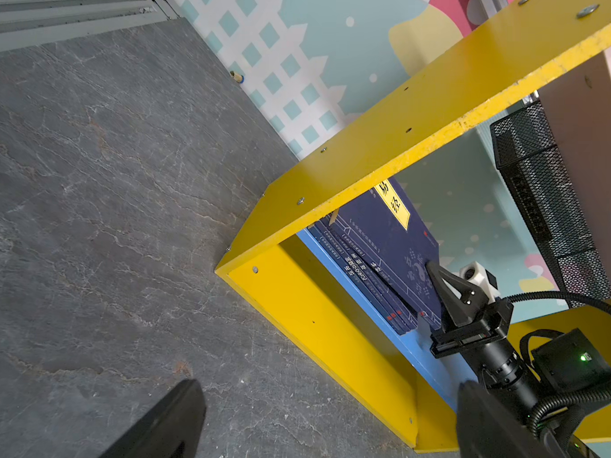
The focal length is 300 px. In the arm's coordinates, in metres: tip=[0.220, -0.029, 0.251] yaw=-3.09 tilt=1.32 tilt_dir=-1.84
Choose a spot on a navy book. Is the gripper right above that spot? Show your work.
Navy book: at (337, 256)
Spot straight below the gripper: (59, 457)
Gap right in the picture ~ 0.132 m
Gap up in the picture ~ 0.161 m
Picture right, in the arm's axes = (cos(yaw), sin(yaw)) = (cos(-3.09), sin(-3.09)) = (-0.999, -0.052)
Picture up, in the arm's axes = (-sin(yaw), cos(yaw)) = (0.052, -0.999)
Move = gap right * picture right + gap up * picture up = 0.132 * (-0.999, -0.052) + 0.161 * (0.052, -0.999) = (-0.123, -0.168) m
Goal = tip + move = (0.220, -0.029) + (-0.123, -0.168) = (0.097, -0.197) m
Length of the move = sqrt((-0.123)**2 + (-0.168)**2) = 0.208 m
Lined up (within 0.02 m)? 0.208 >= 0.02, so no
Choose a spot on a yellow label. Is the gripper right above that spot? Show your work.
Yellow label: at (388, 195)
Spot straight below the gripper: (59, 457)
Gap right in the picture ~ 0.178 m
Gap up in the picture ~ 0.253 m
Picture right, in the arm's axes = (cos(yaw), sin(yaw)) = (cos(-3.09), sin(-3.09)) = (-0.999, -0.052)
Picture up, in the arm's axes = (-sin(yaw), cos(yaw)) = (0.052, -0.999)
Move = gap right * picture right + gap up * picture up = 0.178 * (-0.999, -0.052) + 0.253 * (0.052, -0.999) = (-0.165, -0.262) m
Goal = tip + move = (0.220, -0.029) + (-0.165, -0.262) = (0.055, -0.291) m
Length of the move = sqrt((-0.165)**2 + (-0.262)**2) = 0.310 m
Lined up (within 0.02 m)? 0.310 >= 0.02, so no
